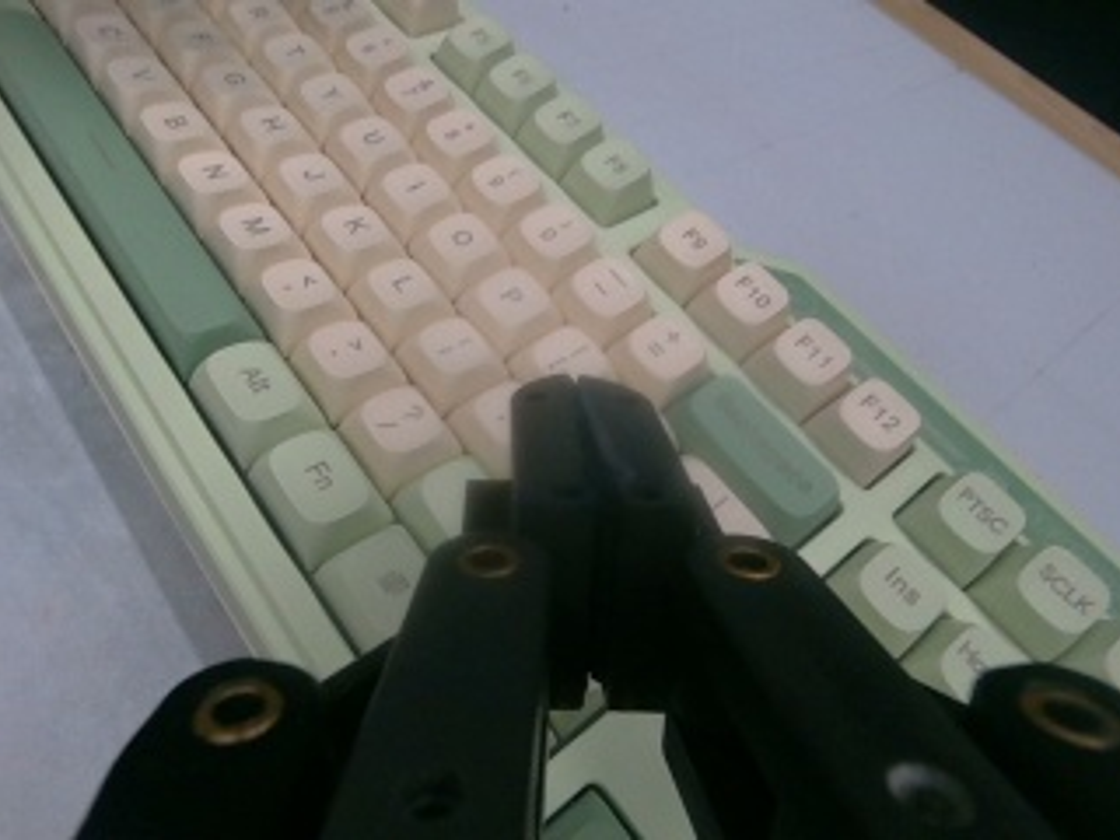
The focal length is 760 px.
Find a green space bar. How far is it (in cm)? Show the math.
Position in the image: (183, 295)
Endpoints: (75, 206), (140, 165)
Span in the image = √((140 - 75)² + (206 - 165)²) = 77 px
Real span ≈ 1.6 cm
Distance = focal length · real span / span in the image = 760 · 1.6 / 77 = 15.8 cm
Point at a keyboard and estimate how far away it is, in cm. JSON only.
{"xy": [348, 229], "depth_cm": 16.6}
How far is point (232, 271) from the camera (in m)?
0.159
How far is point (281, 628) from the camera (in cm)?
12.5
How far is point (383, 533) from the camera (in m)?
0.130
